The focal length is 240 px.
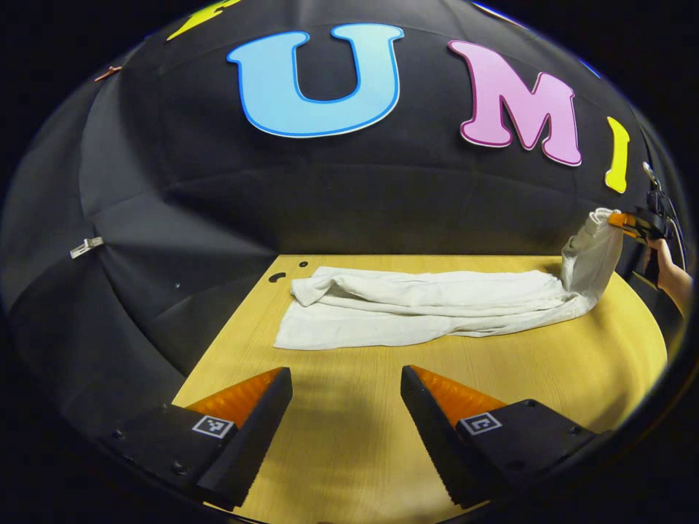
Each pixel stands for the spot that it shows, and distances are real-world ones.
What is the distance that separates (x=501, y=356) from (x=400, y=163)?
0.413m

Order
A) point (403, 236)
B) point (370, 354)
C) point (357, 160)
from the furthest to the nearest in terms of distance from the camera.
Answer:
point (403, 236), point (357, 160), point (370, 354)

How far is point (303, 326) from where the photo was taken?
1.221 ft

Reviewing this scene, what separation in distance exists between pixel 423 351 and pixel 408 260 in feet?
0.983

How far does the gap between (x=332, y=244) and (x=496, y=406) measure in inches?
20.49

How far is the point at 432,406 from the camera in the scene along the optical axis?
9.0 cm

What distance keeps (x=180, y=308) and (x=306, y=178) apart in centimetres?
51.7

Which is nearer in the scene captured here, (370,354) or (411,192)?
(370,354)

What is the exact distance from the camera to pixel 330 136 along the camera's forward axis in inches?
14.25

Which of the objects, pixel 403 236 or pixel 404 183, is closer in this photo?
pixel 404 183

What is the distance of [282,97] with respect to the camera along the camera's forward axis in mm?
298

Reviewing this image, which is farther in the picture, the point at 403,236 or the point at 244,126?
the point at 403,236

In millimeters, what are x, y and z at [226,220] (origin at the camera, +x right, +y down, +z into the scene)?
(-307, -120, 516)

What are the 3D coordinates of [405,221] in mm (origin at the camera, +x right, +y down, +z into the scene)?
(125, -101, 497)

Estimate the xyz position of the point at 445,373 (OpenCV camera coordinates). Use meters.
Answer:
(0.131, 0.170, 0.261)

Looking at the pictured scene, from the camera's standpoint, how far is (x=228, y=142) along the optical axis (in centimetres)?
36.8

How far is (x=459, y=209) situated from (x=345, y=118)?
315 millimetres

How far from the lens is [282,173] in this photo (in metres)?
0.425

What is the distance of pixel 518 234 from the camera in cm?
48.5

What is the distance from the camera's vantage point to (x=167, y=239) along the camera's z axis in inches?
18.41

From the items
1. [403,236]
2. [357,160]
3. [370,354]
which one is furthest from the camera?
[403,236]

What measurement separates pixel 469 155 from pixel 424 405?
0.468 m

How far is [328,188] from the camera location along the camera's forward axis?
1.474ft
